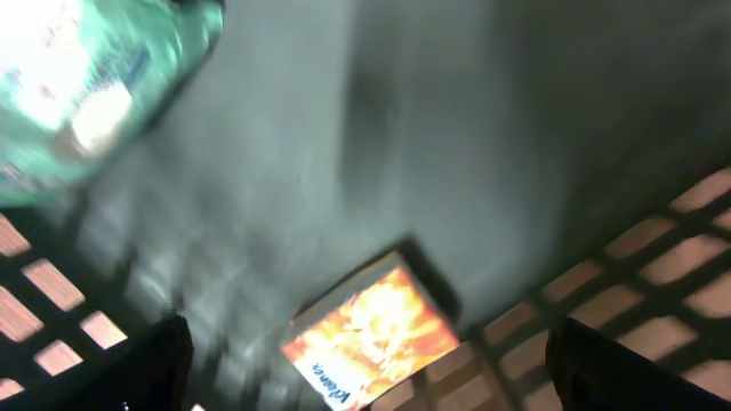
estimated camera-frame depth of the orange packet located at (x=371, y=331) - 19.4 cm
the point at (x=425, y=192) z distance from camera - 19.5 cm
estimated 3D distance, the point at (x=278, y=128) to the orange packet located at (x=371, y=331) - 11.6 cm
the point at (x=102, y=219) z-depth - 19.9 cm
